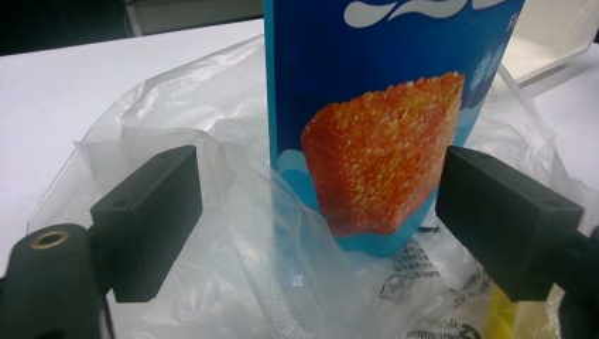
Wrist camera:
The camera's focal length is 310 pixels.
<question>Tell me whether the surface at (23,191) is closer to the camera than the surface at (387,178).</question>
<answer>nope</answer>
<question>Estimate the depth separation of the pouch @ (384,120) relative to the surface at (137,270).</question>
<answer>about 3.6 centimetres</answer>
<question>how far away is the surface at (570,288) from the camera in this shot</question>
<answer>about 6.5 centimetres</answer>
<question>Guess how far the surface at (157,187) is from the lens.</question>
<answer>about 7.7 centimetres</answer>
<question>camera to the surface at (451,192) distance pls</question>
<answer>about 9.7 centimetres</answer>
